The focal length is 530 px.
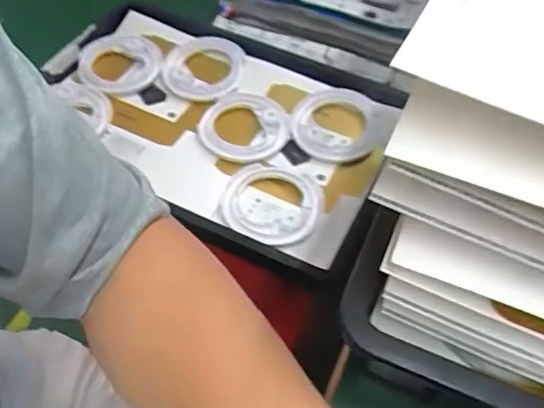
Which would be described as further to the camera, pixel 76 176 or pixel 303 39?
pixel 303 39

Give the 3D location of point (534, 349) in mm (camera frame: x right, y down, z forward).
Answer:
(135, 75, 275)

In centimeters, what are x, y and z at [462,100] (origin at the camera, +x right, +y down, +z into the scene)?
(7.3, -4.0, 20.6)

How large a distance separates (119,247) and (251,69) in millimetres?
601

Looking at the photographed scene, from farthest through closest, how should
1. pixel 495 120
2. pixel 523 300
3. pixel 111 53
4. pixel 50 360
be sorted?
pixel 111 53
pixel 50 360
pixel 523 300
pixel 495 120

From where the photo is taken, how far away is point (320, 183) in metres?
0.753

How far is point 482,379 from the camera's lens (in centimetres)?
28.9

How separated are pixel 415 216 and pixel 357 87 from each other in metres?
0.620

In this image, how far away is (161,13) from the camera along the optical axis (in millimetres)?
912

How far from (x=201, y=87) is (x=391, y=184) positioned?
2.083ft

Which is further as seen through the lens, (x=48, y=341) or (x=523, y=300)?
(x=48, y=341)

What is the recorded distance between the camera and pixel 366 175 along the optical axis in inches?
29.86

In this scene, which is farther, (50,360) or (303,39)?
(303,39)

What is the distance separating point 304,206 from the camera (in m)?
0.704

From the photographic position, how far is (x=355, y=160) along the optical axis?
761 millimetres

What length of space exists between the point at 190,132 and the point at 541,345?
23.53 inches

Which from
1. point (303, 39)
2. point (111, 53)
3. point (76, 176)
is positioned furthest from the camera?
point (303, 39)

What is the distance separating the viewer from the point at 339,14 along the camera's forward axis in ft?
4.219

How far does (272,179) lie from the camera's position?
0.740 metres

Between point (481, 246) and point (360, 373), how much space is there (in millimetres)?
161

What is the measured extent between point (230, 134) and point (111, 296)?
522 millimetres

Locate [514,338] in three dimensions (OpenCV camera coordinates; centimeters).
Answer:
(12.5, 6.9, 27.5)

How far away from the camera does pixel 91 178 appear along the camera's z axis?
0.943 feet
